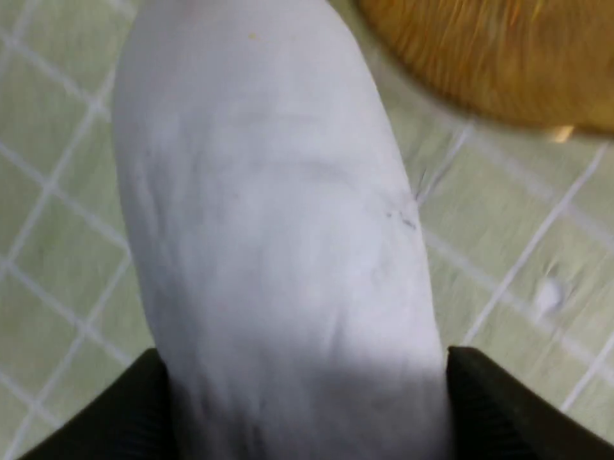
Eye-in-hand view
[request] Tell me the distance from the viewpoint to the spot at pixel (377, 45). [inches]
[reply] Approximately 9.6 inches
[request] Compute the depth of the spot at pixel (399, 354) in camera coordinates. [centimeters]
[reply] Approximately 9.4 centimeters
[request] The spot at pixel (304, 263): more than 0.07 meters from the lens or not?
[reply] Yep
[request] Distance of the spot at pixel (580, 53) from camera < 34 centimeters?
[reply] Yep
